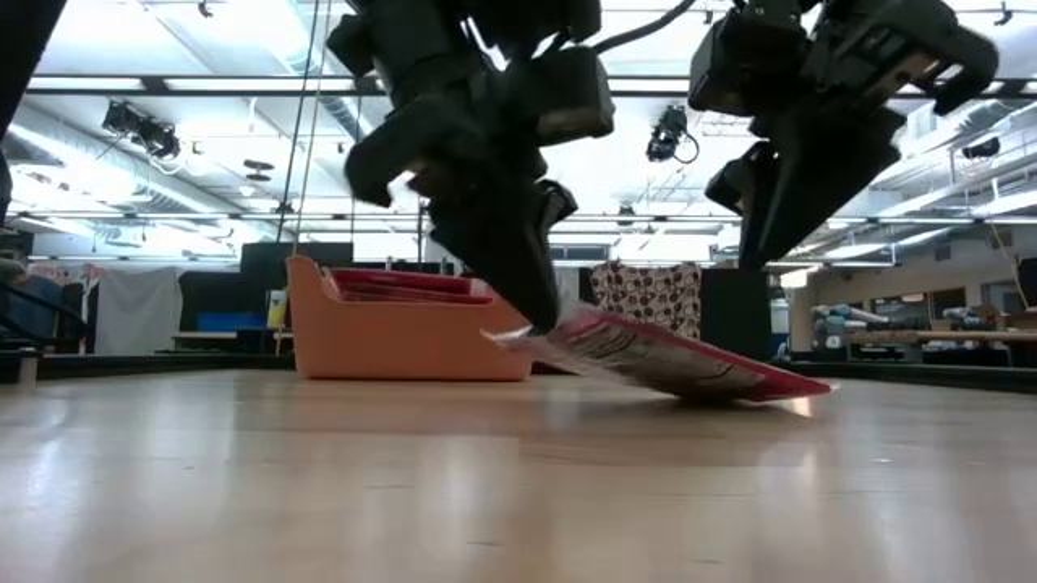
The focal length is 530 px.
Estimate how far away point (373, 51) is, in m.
0.30
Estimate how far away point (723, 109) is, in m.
0.33
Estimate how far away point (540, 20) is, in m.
0.29
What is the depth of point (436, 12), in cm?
29.1
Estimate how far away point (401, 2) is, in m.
0.29
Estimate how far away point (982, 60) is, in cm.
21.7
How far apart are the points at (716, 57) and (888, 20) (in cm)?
8.9
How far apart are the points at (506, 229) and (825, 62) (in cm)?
16.9
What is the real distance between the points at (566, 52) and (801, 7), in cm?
18.0
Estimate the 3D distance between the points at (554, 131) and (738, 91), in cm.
11.9
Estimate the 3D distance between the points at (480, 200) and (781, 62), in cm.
18.8
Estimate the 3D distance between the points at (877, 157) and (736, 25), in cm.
10.1
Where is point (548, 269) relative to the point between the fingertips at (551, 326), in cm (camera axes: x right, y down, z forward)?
-0.1, -3.0, 0.8
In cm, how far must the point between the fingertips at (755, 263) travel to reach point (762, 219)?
3.6
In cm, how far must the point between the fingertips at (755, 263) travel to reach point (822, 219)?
3.9
